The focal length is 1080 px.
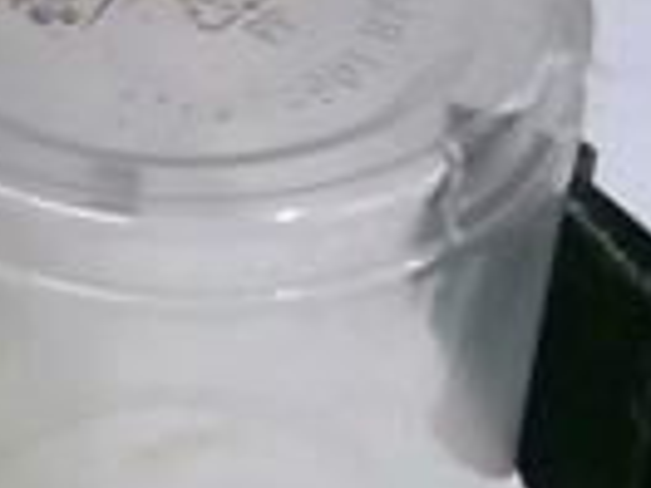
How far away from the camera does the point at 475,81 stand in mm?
74

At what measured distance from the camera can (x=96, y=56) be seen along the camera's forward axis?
0.239 feet

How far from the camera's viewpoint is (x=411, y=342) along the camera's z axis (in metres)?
0.08

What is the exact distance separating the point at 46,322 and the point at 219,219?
14 millimetres

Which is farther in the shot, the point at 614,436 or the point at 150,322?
the point at 614,436

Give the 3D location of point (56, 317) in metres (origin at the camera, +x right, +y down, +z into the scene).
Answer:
(-0.017, 0.005, 0.068)

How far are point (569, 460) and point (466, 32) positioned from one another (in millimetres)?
38

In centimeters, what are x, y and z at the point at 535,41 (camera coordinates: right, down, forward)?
(1.4, -1.4, 7.8)

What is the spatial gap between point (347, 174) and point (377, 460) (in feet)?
0.08

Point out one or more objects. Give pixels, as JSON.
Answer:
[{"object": "single clear plastic cup", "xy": [199, 165]}]

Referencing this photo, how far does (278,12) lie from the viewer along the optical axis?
0.08 meters

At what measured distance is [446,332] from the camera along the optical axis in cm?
7.8

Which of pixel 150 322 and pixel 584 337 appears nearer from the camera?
pixel 150 322

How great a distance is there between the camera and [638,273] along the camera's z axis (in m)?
0.09

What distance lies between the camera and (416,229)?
0.230ft

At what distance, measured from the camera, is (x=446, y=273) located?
74 mm
